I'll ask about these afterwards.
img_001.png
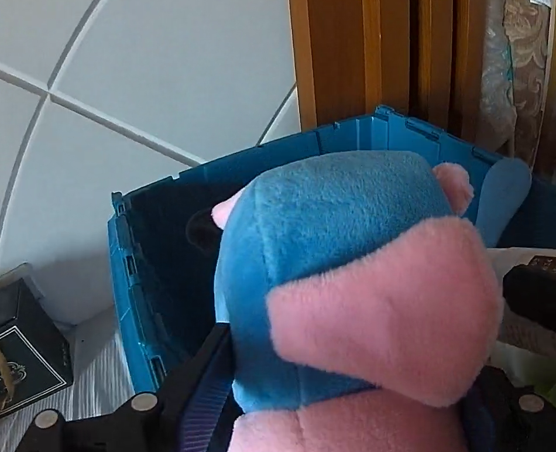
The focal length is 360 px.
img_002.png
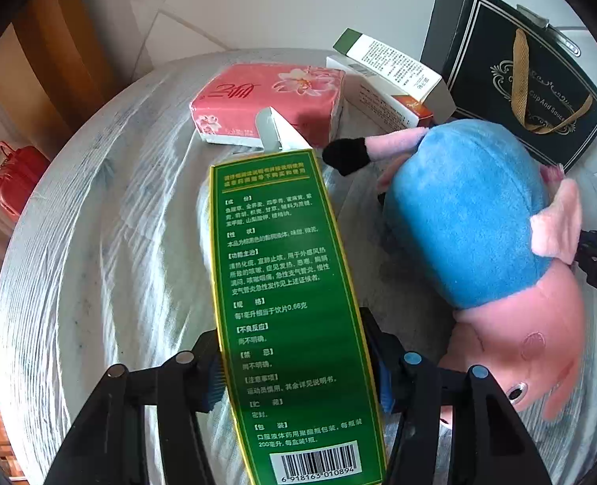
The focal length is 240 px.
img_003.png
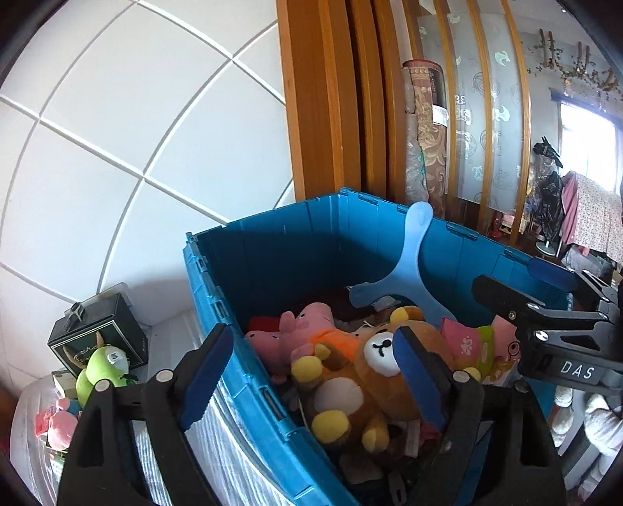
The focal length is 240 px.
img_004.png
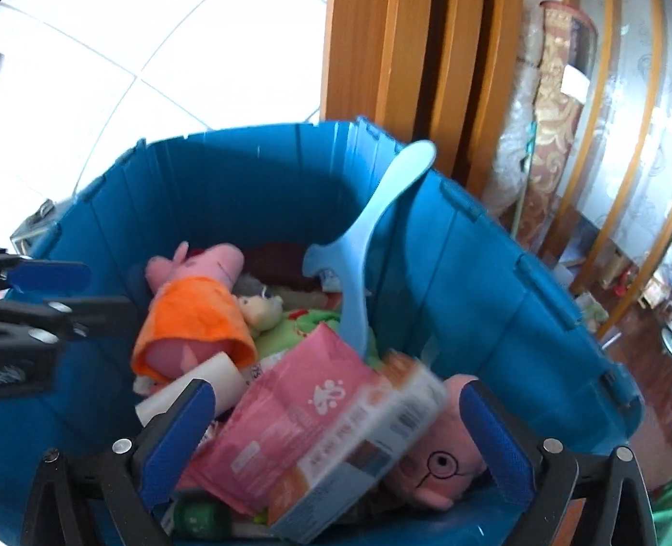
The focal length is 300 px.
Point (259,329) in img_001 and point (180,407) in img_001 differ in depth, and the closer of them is point (180,407) in img_001.
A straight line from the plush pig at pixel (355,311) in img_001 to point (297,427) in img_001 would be 3.7 cm long.
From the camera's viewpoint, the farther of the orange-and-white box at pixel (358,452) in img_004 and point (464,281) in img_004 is point (464,281) in img_004.
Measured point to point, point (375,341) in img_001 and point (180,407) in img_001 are 5.0 cm apart.
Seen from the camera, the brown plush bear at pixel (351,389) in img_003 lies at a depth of 20.3 cm.
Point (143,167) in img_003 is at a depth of 46.2 cm.
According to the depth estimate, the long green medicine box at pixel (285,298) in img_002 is 8.8 cm from the camera.
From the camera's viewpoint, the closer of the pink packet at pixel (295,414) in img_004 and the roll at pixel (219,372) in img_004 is the pink packet.
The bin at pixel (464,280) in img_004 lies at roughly 22.8 cm from the camera.
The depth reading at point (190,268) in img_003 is 32.5 cm.
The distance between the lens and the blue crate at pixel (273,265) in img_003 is 53.7 cm.
